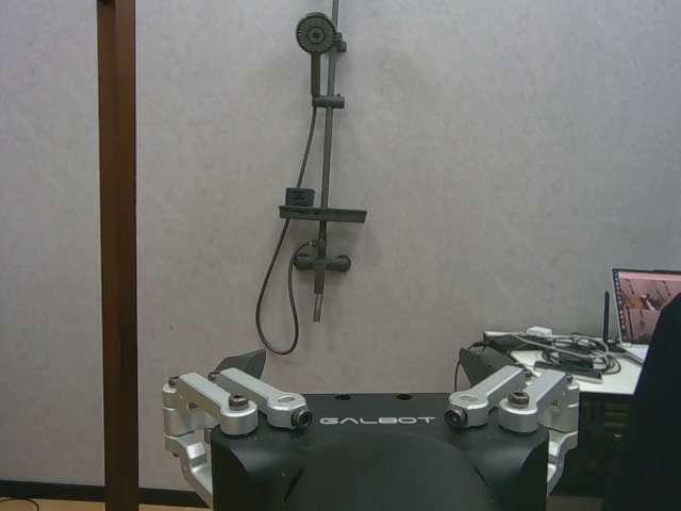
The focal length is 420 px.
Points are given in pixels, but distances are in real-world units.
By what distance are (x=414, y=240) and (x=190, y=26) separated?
1038 mm

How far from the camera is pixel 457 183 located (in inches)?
55.82

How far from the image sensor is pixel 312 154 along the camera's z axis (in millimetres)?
1419

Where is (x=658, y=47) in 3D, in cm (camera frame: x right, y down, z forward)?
(103.1, -70.0, 136.1)

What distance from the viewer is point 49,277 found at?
4.849ft

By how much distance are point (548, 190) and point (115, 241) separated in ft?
4.331

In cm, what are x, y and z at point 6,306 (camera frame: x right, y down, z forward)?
(-120.6, 16.0, 149.1)

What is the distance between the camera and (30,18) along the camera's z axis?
1.397 m

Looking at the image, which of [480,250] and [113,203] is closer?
[113,203]

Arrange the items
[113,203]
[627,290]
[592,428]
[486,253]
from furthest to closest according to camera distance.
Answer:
[486,253] → [627,290] → [592,428] → [113,203]

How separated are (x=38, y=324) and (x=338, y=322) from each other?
1.082m

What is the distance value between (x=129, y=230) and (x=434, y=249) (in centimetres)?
102.4

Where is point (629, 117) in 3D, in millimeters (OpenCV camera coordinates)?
(956, -480, 1385)

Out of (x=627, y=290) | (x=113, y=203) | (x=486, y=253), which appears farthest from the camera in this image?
(x=486, y=253)

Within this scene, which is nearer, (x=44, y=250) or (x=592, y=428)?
(x=592, y=428)

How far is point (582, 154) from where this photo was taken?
1399 millimetres

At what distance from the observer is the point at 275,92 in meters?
1.401

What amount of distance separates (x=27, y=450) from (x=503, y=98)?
83.39 inches

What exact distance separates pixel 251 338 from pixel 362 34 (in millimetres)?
1098

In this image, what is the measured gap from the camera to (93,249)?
1.460 m

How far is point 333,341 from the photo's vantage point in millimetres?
1478

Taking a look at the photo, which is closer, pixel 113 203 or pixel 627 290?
pixel 113 203

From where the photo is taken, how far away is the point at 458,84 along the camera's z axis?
1.387 meters
